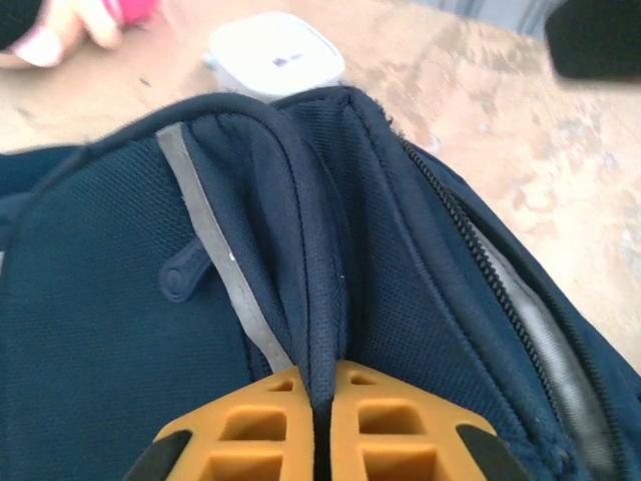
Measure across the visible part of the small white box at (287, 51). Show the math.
Physical span ≈ 9.6 cm
Edges: (214, 70), (329, 41)
Span in pixels = √((329 − 214)² + (70 − 41)²) = 119 px
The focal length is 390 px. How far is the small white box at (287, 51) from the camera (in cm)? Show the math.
Distance from the camera = focal length × physical span ÷ span in pixels = 390 × 9.6 ÷ 119 = 31.5 cm
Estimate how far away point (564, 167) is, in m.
0.312
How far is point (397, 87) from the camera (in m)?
0.352
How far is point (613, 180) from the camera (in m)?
0.307
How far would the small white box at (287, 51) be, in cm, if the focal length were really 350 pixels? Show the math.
Distance from the camera = focal length × physical span ÷ span in pixels = 350 × 9.6 ÷ 119 = 28.2 cm
